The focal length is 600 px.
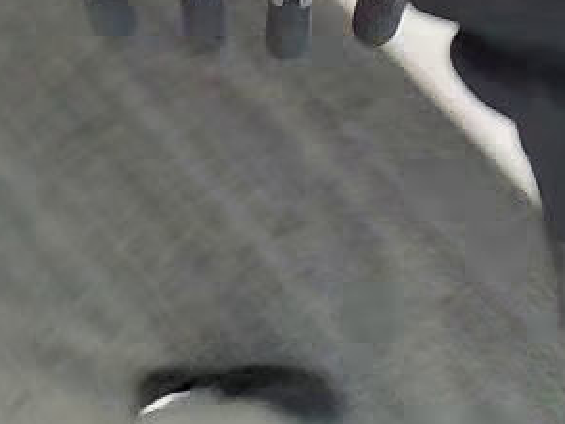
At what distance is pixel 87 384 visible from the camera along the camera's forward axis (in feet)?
1.843

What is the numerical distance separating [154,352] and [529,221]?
410 mm

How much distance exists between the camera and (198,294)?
0.609m

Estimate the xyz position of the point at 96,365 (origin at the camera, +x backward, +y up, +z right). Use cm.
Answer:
(-56.5, -13.8, -16.9)

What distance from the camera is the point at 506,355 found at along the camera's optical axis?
0.621 metres

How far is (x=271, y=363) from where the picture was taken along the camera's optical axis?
1.976ft

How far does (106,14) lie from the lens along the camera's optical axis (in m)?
0.162

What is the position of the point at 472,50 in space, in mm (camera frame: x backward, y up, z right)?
(-74, 21, 24)

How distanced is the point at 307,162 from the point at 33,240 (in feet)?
0.924

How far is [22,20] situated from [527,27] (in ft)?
2.171

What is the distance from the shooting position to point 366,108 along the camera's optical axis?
25.78 inches

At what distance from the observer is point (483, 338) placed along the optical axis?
62.2cm

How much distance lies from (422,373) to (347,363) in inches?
3.00

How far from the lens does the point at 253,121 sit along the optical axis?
64.3cm

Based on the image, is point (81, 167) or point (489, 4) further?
point (81, 167)

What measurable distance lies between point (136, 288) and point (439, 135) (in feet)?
1.174

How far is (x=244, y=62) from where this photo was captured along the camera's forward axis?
2.141 ft

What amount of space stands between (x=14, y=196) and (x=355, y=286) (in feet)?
1.142

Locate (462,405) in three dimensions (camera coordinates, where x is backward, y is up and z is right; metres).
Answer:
(-0.612, -0.190, 0.179)

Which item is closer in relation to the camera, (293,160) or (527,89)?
(527,89)

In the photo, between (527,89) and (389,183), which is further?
(389,183)
